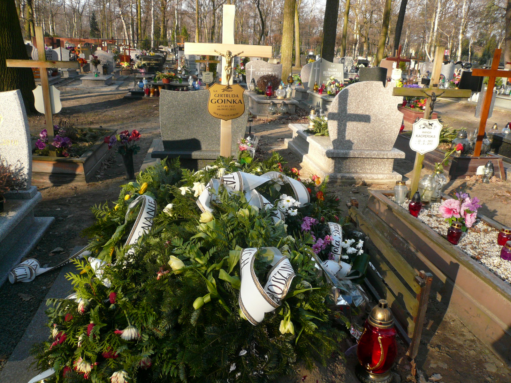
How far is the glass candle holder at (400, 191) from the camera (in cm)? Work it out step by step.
Edges: (400, 180), (400, 203)
Physical size ≈ 20.7 cm
Apparent size = 203 - 180 = 23 px
Focal length ≈ 410 px
Depth = focal length · physical size / apparent size = 410 · 20.7 / 23 = 369.0 cm
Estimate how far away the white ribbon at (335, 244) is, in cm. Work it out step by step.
Edges: (332, 222), (338, 263)
Physical size ≈ 25.4 cm
Apparent size = √((338 - 332)² + (263 - 222)²) = 41 px
Depth = focal length · physical size / apparent size = 410 · 25.4 / 41 = 254.0 cm
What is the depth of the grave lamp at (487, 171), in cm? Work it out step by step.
Edges: (488, 160), (487, 183)
Physical size ≈ 30.2 cm
Apparent size = √((488 - 487)² + (183 - 160)²) = 23 px
Depth = focal length · physical size / apparent size = 410 · 30.2 / 23 = 538.3 cm
